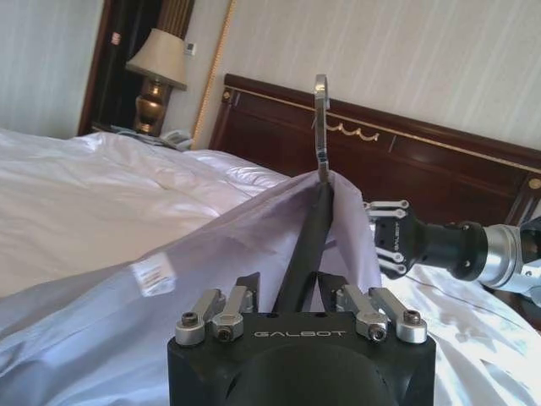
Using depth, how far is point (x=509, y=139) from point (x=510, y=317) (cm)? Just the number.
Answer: 111.7
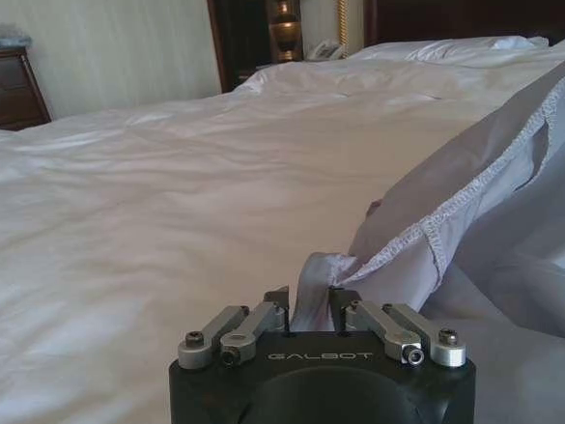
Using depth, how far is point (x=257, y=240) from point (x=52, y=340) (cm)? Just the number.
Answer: 19.2
